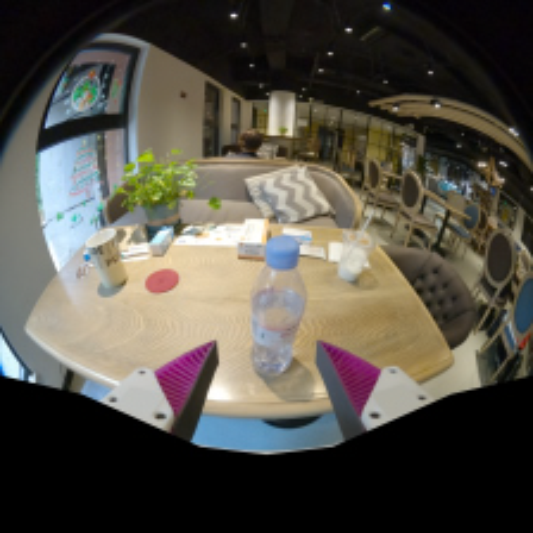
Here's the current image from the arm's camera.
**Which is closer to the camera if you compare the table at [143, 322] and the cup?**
the table

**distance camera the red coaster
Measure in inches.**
~17.9 inches

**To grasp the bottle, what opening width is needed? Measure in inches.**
~2.2 inches

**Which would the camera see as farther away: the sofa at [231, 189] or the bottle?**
the sofa

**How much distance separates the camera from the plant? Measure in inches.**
~21.3 inches

